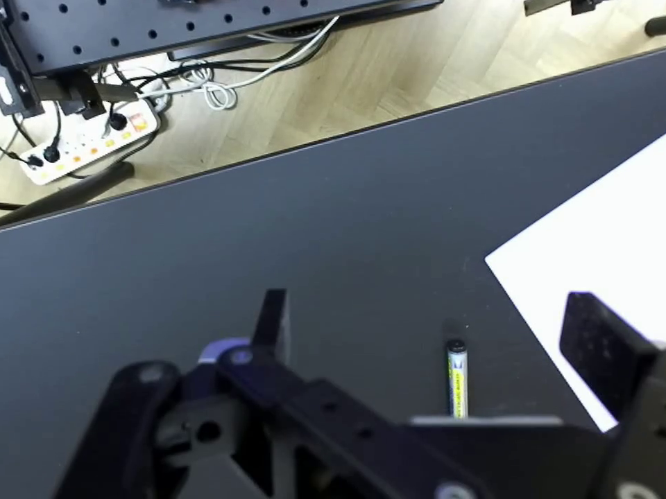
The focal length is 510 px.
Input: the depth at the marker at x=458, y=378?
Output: 0.509 metres
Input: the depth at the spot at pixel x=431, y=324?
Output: 0.509 metres
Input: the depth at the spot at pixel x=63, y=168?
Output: 1.368 metres
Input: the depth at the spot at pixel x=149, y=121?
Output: 1.334 metres
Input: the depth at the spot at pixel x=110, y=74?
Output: 1.289 metres
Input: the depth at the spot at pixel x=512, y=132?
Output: 0.454 metres
